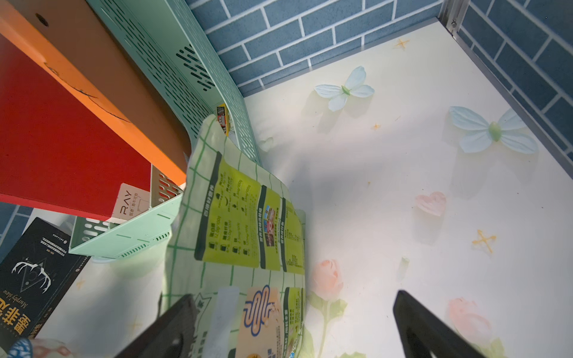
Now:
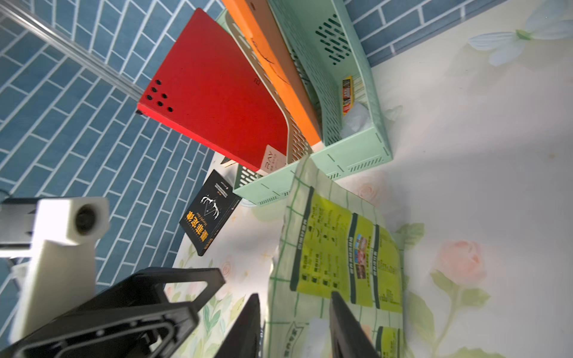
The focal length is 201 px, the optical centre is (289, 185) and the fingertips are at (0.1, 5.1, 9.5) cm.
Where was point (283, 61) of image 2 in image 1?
[119, 91]
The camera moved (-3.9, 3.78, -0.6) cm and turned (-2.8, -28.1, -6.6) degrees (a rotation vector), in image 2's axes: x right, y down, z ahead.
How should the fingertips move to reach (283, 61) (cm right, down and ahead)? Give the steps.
Same point in image 1: (119, 91)
Lens distortion: small
Corrected for the turn = (119, 91) rotated by (2.8, 28.1, 6.6) degrees = (253, 90)
Disparity in x = 253 − 283 = -30 px
Pixels from centre = 253 − 289 = -36 px
Depth = (focal length × move right − pixels from centre × move ahead) / disparity = (201 × (-3.9) − (-36) × (-0.6)) / (-30) = (-783.9 − 21.6) / (-30) = -805.5 / (-30) = 26.9 cm
Right of the camera ≈ -0.8 cm
Down from the camera ≈ -15.5 cm
Offset = (right, down, depth) − fingertips = (-0.8, -15.5, 26.9) − (0.1, 5.1, 9.5) = (-0.9, -20.6, 17.4) cm
If I closed now, would that point be between the fingertips? no
